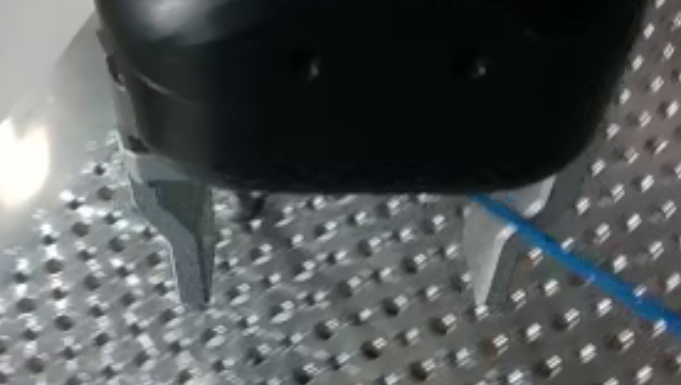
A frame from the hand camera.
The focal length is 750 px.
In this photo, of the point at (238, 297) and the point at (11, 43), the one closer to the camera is the point at (238, 297).
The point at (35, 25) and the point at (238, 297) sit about 21 centimetres from each other.
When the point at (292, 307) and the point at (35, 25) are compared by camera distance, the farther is the point at (35, 25).
